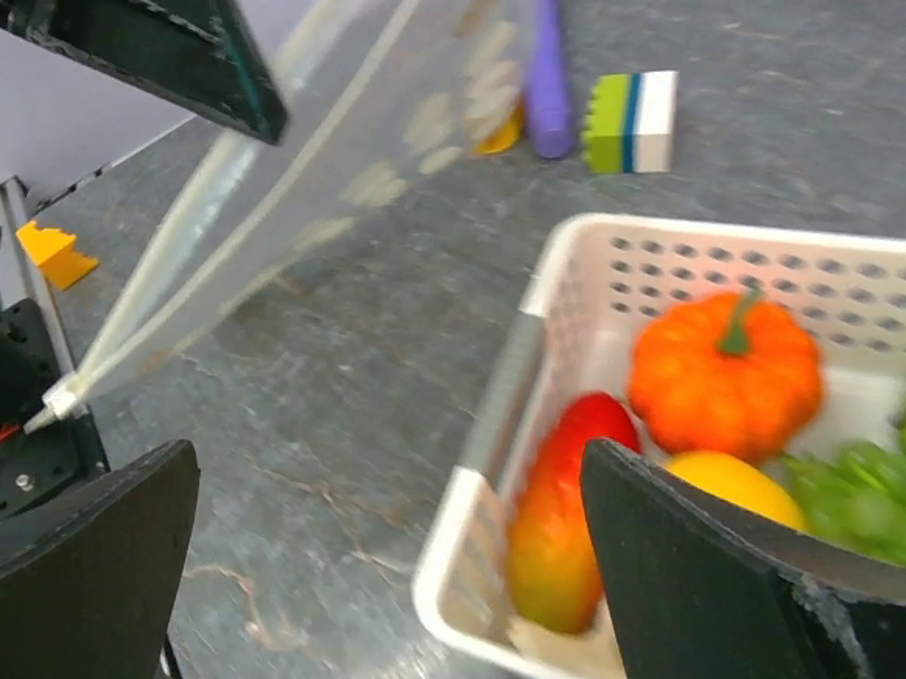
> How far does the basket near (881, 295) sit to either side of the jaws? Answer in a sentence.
The side-to-side move that centers the gripper on the basket is 21.3 cm right.
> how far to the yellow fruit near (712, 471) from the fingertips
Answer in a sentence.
The Euclidean distance from the gripper fingertips to the yellow fruit near (712, 471) is 16.9 cm.
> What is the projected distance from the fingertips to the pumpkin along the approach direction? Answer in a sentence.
The pumpkin lies ahead of the gripper tips, along the gripper axis, by 9.3 cm.
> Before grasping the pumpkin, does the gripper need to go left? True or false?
False.
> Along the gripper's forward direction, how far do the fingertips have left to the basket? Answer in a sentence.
The approach-axis offset between the TCP and the basket is 12.9 cm.
